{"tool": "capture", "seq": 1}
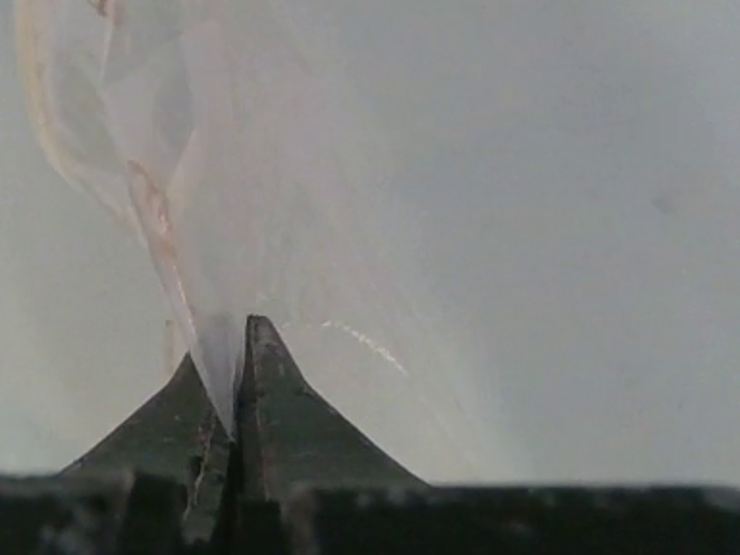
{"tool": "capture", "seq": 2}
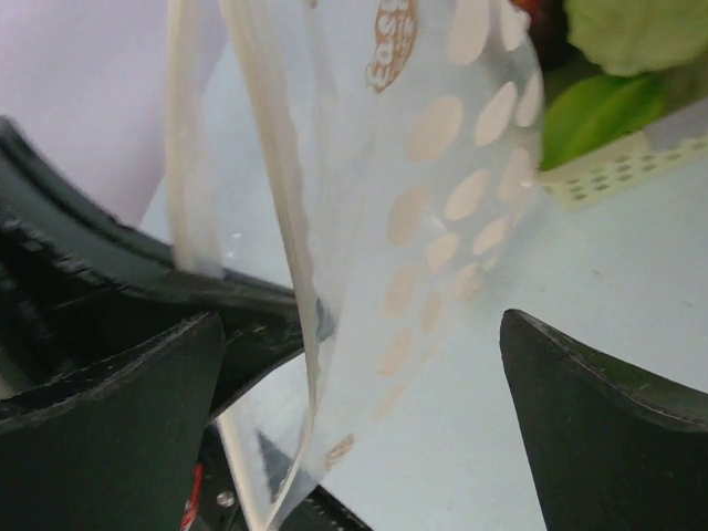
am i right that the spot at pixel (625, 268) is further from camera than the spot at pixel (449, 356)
Nope
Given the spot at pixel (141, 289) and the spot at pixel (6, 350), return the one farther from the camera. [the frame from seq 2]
The spot at pixel (141, 289) lies farther out.
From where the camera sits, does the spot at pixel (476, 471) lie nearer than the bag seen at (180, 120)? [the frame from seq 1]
Yep
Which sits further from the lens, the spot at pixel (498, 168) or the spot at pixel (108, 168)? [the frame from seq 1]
My answer is the spot at pixel (108, 168).
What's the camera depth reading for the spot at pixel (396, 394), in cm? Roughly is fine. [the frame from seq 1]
Maybe 35 centimetres.
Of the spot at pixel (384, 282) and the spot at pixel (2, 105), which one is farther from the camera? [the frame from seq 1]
The spot at pixel (2, 105) is farther.
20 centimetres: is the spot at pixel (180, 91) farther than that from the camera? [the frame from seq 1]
Yep
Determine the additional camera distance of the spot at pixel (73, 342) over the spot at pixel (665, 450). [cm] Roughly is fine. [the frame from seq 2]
By about 6 centimetres.
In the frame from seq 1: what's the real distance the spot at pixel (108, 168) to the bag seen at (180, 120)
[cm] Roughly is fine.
I'd say 4 centimetres.
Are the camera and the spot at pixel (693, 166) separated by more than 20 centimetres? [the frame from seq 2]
Yep
